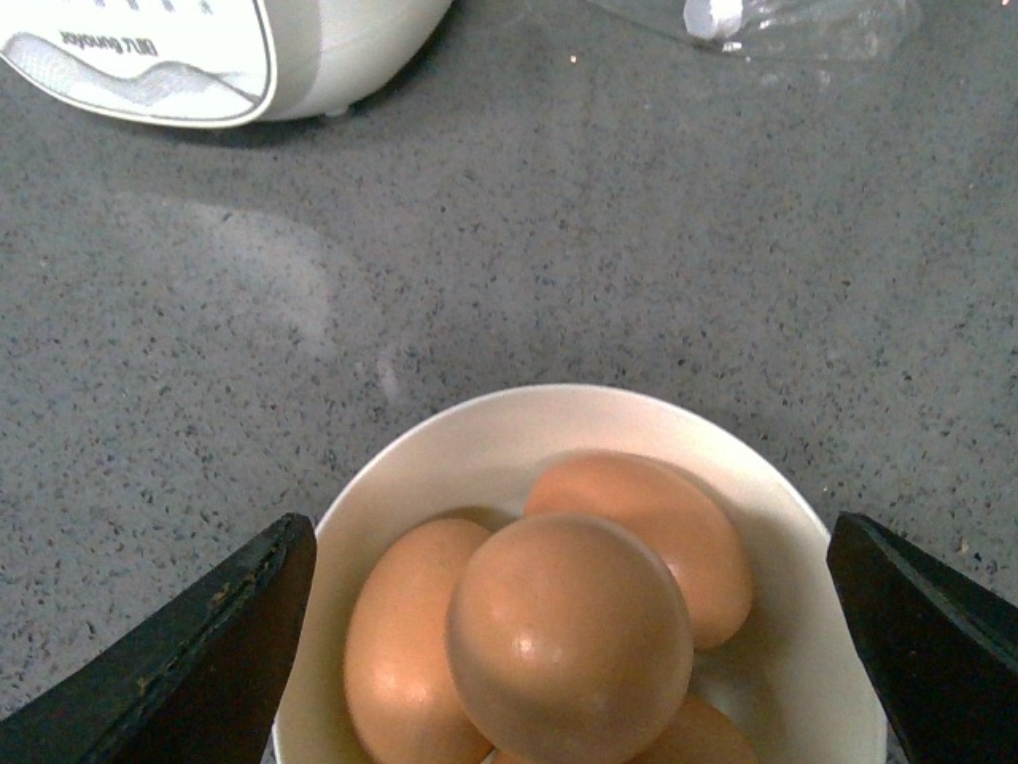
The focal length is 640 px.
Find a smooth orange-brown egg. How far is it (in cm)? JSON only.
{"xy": [570, 637], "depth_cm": 8.9}
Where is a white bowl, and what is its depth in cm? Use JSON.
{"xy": [503, 452], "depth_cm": 15.7}
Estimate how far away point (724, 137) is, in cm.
28.4
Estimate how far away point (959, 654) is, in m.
0.074
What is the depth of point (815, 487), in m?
0.186
